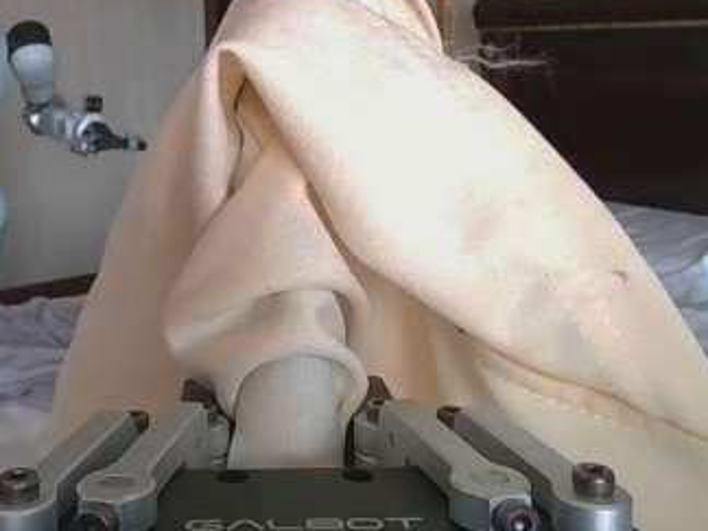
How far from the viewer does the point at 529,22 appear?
7.705 feet

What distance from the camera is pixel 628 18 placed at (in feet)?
6.950

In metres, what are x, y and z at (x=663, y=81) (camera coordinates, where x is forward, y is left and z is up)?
(2.092, -0.714, 0.432)

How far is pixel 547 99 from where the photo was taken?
2.367 m

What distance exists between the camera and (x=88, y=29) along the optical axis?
139.45 inches

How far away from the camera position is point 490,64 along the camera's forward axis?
2.441m

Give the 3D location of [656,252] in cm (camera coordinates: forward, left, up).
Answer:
(182.0, -59.7, 3.1)

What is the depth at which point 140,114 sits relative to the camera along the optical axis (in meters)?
3.779

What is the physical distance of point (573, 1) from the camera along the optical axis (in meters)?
2.225

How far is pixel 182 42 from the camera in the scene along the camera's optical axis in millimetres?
3817

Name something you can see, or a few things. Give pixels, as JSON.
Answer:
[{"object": "fabric", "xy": [403, 208]}]
